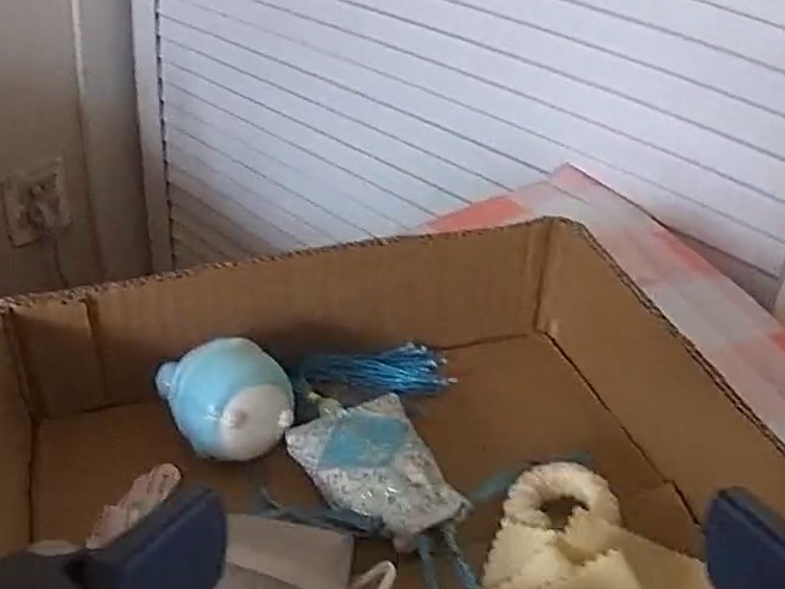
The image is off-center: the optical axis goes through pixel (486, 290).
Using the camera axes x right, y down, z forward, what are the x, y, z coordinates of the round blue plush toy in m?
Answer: (-0.086, 0.038, 0.318)
